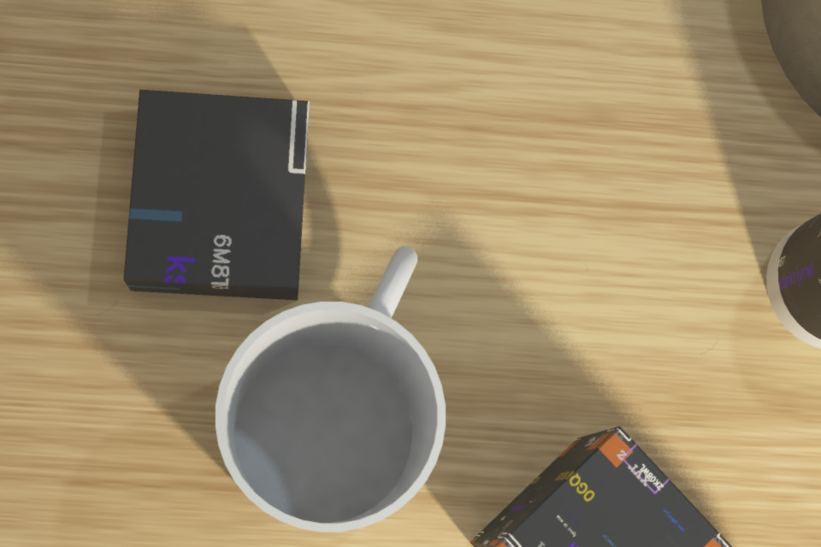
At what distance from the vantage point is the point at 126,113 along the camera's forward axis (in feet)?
1.96

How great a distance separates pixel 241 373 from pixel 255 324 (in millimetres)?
78

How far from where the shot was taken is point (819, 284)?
21.82 inches

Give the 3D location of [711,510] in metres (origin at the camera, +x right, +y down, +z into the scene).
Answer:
(0.134, 0.106, 0.590)

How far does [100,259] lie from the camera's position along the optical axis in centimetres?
58.5

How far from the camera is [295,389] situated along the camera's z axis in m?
0.58

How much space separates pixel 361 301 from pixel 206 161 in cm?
9.2

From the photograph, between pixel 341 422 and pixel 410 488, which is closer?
pixel 410 488

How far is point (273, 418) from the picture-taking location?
576 mm

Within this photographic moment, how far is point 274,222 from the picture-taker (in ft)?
1.86

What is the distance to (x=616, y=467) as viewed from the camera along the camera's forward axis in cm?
51.1

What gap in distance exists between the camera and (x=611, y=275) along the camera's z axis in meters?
0.60

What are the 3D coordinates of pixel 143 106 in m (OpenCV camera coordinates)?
(-0.115, -0.072, 0.570)

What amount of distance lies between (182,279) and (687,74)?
256 mm

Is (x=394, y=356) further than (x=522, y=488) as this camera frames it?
No

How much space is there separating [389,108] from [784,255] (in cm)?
19.0

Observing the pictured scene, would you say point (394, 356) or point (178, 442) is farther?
point (178, 442)
